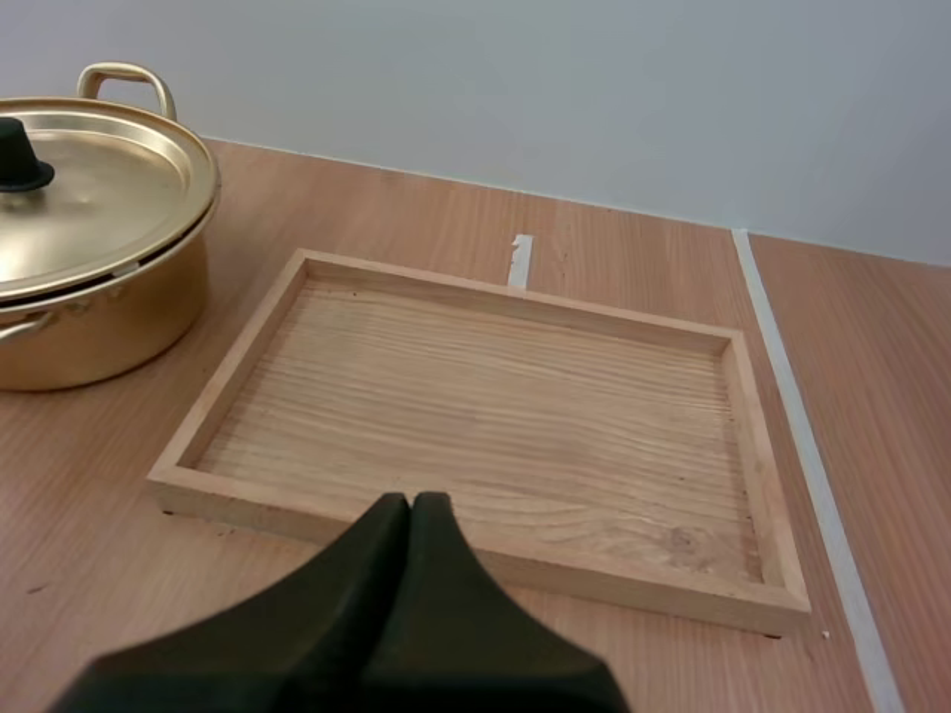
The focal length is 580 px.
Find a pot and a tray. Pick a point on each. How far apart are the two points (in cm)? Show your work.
Pot: pixel (89, 239), depth ~ 24.8 cm
Tray: pixel (492, 293), depth ~ 32.8 cm
Gap in the image plane ~ 17.8 cm
Depth gap = 32.8 - 24.8 = 8.0 cm
Total distance = sqrt(gap in the image plane**2 + depth gap**2) = sqrt(17.8**2 + 8.0**2) = 19.5 cm
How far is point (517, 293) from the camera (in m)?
0.329
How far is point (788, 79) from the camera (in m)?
0.370
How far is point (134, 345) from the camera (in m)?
0.279
